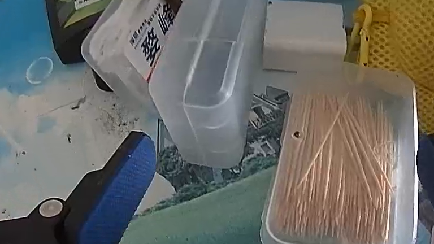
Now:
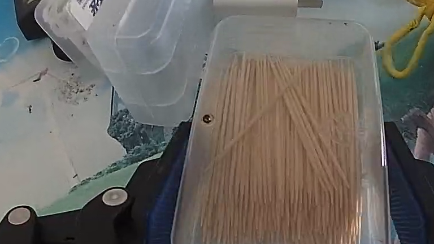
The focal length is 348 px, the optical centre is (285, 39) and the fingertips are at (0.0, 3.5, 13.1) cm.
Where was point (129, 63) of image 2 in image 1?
[195, 118]
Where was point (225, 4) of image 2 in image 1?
[276, 47]
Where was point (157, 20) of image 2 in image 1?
[226, 78]
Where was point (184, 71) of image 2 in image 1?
[242, 120]
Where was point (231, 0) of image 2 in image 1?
[283, 44]
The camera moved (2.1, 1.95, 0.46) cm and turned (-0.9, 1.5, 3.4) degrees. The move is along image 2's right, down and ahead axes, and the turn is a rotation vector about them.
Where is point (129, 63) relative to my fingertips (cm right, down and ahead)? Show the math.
In image 1: (195, 118)
Lens distortion: too large to triangulate
Depth ~ 11.3 cm
Right of the camera ~ -5.4 cm
Down from the camera ~ 0.9 cm
Offset = (right, down, depth) - fingertips = (-5.4, 0.9, 11.3) - (0.0, 3.5, 13.1) = (-5.4, -2.6, -1.8) cm
Is that point where the fingertips would close? no
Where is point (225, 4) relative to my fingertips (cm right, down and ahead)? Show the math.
In image 1: (276, 47)
Lens distortion: small
Without the rotation = (276, 47) rotated by (0.9, -1.5, -3.4) degrees = (267, 42)
Parallax in x = 267 - 225 = 42 px
Pixels from centre = 267 - 285 = -18 px
Depth = (focal length * move right - pixels from centre * move ahead) / parallax = (348 * 2.1 - (-18) * 0.46) / 42 = (730.8 - (-8.28)) / 42 = 739.08 / 42 = 17.6 cm
Right of the camera = (x - centre x) * depth / focal length = (225 - 285) * 17.6 / 348 = -3.0 cm
Down from the camera = (y - centre y) * depth / focal length = (4 - 39) * 17.6 / 348 = -1.8 cm
Offset = (right, down, depth) - fingertips = (-3.0, -1.8, 17.6) - (0.0, 3.5, 13.1) = (-3.0, -5.3, 4.5) cm
Is that point where the fingertips would close? no
